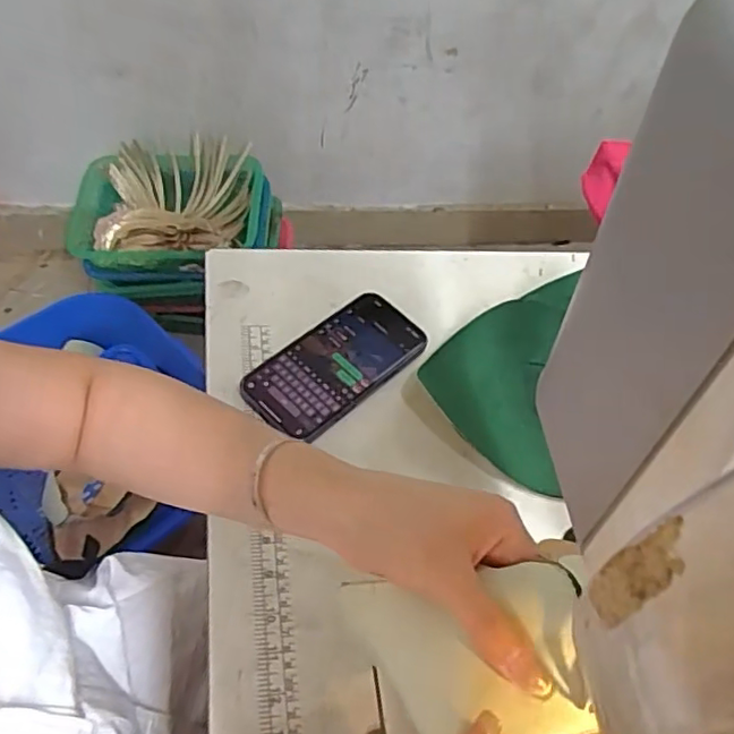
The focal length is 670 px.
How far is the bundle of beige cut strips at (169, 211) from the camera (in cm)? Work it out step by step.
Edge pixels: (97, 221), (245, 221)
Real span parallel to the image plane ≈ 30.3 cm
Span in the image = 245 − 97 = 148 px
Depth = focal length × real span ÷ span in the image = 670 × 30.3 ÷ 148 = 137.2 cm
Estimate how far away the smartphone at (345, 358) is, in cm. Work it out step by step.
Edge pixels: (265, 423), (404, 314)
Real span parallel to the image plane ≈ 15.3 cm
Span in the image = √((404 − 265)² + (423 − 314)²) = 177 px
Depth = focal length × real span ÷ span in the image = 670 × 15.3 ÷ 177 = 57.9 cm
